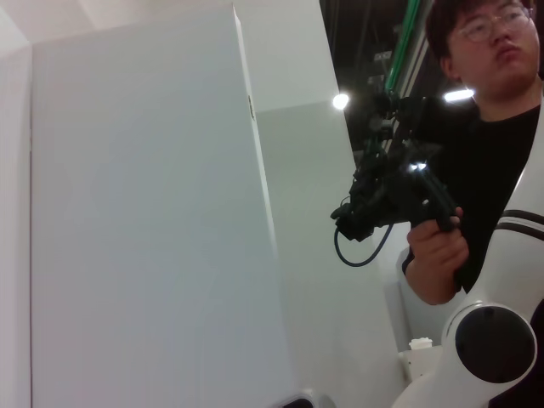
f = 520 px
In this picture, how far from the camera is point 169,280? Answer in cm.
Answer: 79.1 cm
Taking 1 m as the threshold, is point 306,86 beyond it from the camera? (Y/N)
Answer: Y
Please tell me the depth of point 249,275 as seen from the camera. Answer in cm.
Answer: 78.2 cm
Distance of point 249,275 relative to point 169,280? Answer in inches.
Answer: 4.8 in
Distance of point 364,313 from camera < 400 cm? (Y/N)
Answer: Y
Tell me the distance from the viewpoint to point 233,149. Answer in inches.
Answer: 33.5 in
